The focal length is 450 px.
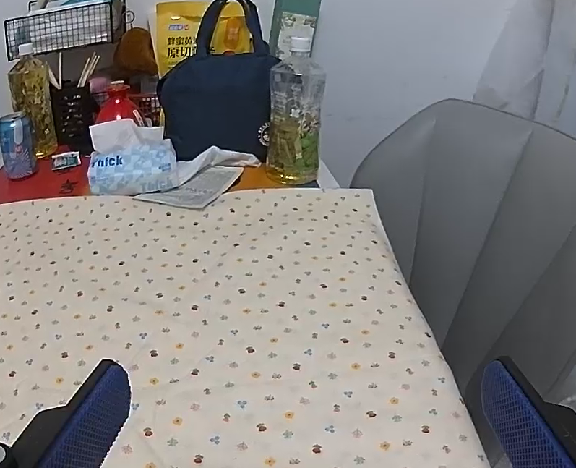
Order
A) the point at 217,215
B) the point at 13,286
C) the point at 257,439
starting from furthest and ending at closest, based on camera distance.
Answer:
the point at 217,215
the point at 13,286
the point at 257,439

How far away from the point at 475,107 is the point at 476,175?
0.426ft

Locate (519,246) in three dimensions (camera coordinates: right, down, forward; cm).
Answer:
(35.4, 1.8, 61.8)

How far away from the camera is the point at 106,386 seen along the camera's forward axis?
9.8 cm

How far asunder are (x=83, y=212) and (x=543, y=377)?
694 mm

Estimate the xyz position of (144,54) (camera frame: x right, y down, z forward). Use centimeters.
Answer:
(-32.4, -40.1, 90.6)

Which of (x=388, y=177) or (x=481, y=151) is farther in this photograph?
(x=388, y=177)

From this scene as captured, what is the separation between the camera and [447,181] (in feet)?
2.329

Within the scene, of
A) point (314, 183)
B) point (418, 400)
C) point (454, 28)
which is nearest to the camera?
point (418, 400)

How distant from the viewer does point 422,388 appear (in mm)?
363

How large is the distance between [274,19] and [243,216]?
584mm

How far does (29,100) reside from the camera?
731mm

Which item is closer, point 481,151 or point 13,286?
point 13,286

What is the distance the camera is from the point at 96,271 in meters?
0.486

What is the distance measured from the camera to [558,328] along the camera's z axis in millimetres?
514

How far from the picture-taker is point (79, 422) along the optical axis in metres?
0.082

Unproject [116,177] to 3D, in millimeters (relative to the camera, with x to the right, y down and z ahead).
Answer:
(-253, -83, 619)

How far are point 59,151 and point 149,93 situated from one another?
0.232 metres

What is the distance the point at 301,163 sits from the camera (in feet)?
2.313

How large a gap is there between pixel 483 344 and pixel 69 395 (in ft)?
2.006

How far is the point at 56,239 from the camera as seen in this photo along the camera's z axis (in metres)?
0.538

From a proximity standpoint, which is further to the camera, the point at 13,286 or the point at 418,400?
the point at 13,286

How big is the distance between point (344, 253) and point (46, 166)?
23.40 inches
